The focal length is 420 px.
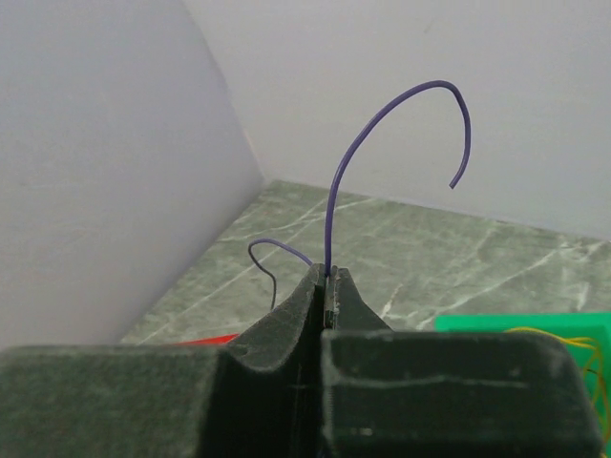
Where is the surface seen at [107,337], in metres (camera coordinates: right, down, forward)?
(-0.237, 0.130, 0.522)

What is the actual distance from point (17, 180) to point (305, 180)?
340mm

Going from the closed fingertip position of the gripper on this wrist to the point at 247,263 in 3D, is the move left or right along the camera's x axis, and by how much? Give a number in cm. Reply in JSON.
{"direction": "left", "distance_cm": 8.1}

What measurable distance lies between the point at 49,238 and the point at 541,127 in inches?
19.77

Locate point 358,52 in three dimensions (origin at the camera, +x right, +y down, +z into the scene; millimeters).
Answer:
(55, -182, 420)

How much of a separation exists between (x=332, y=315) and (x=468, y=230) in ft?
1.290

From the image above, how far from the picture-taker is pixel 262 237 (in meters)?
0.566

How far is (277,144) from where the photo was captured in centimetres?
60.8

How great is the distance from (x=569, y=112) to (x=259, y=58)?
13.91 inches

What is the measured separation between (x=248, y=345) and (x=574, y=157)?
0.385 m

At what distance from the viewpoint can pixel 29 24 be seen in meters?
0.411

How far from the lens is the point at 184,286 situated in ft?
1.788

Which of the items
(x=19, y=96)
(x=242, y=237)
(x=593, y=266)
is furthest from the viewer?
(x=242, y=237)

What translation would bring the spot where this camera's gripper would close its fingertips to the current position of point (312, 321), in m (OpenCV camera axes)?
(-0.007, 0.003, -0.052)

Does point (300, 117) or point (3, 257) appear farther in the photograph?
point (300, 117)

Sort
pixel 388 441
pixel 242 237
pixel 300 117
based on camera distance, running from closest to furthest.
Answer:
pixel 388 441 → pixel 300 117 → pixel 242 237

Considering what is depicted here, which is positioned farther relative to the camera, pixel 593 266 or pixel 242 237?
pixel 242 237

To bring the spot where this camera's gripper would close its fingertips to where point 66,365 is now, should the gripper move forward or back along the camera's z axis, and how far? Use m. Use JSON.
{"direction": "back", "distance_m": 0.114}

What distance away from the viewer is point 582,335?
25.6cm

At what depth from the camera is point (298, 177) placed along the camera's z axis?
63.1 centimetres

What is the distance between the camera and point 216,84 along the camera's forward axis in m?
0.581

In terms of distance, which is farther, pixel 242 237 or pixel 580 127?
pixel 242 237

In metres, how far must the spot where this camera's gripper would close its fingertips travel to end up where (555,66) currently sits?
0.295

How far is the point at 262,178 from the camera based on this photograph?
0.680 meters

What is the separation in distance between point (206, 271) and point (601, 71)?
1.555 feet

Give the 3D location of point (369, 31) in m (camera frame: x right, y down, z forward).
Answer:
(0.063, -0.193, 0.397)

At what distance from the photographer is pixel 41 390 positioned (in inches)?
1.34
